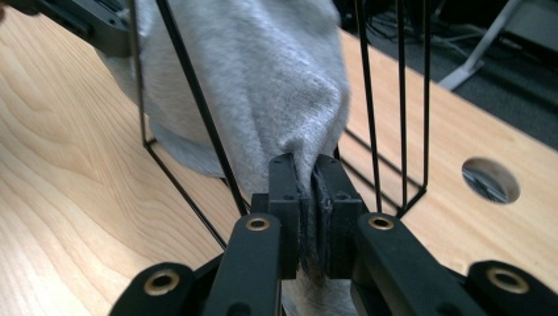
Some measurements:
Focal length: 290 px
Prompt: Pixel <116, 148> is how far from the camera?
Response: 252 millimetres

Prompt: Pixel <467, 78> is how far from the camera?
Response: 1406 millimetres

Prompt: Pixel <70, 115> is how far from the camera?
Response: 271 millimetres

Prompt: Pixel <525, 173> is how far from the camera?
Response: 268 millimetres

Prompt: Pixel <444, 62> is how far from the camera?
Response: 1475 millimetres

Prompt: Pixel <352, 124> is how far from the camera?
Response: 291 millimetres

